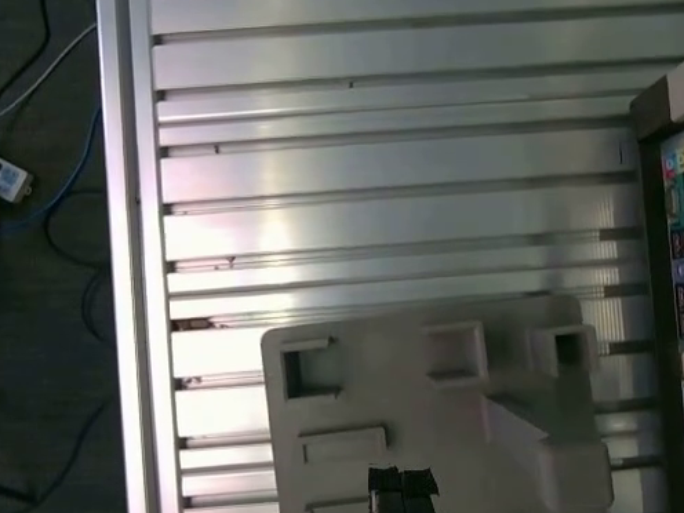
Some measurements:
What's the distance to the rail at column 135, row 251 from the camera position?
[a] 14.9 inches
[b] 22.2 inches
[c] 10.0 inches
[a] 14.9 inches

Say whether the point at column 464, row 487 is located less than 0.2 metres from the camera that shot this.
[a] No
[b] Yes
[a] No

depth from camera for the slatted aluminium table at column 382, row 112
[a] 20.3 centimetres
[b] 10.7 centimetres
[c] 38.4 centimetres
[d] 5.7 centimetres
[c] 38.4 centimetres

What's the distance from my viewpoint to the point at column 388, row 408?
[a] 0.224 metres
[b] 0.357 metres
[b] 0.357 metres

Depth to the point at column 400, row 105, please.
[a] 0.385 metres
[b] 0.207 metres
[a] 0.385 metres

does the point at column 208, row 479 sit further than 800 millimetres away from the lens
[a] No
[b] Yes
[a] No

